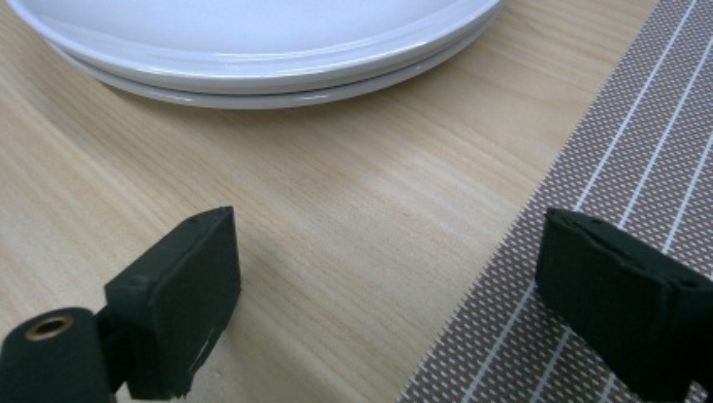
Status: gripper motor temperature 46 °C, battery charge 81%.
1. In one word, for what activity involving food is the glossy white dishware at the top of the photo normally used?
Serving
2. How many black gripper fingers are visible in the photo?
Two gripper fingers
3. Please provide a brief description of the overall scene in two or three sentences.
The photo shows a light wood-grain surface with stacked, glossy white dishware at the top. A brown and white woven mat with pale stripes lies on the right. Black gripper fingers extend into view from the lower left and the right.
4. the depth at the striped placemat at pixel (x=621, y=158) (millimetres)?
121 mm or so.
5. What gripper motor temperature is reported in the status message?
46 °C
